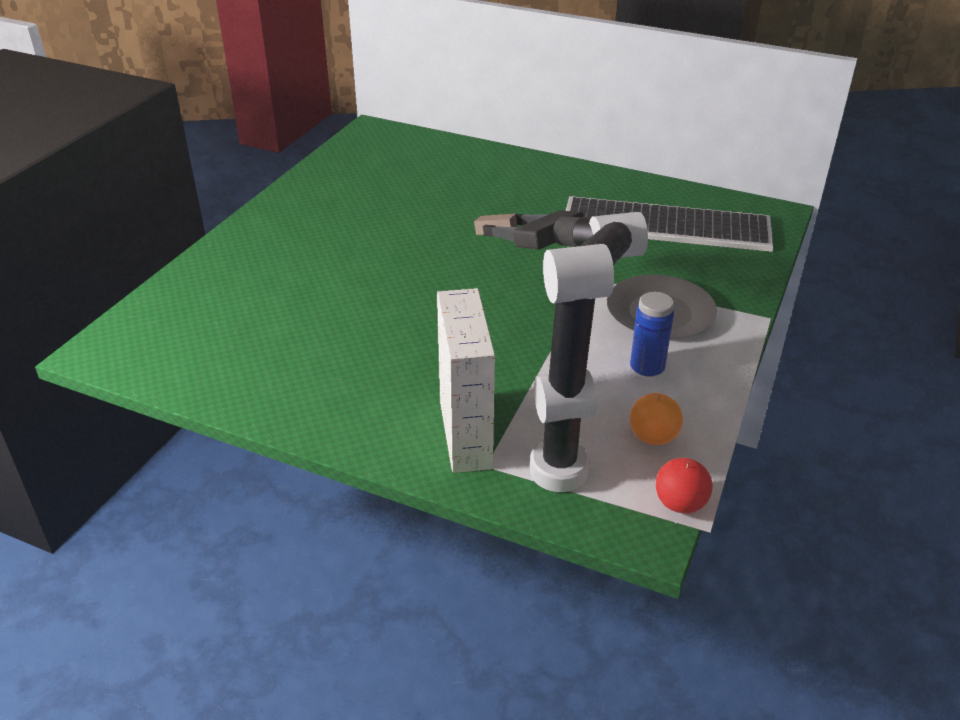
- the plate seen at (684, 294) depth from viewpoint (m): 1.82
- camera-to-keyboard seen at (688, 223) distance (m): 2.02
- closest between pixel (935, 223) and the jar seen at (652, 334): jar seen at (652, 334)
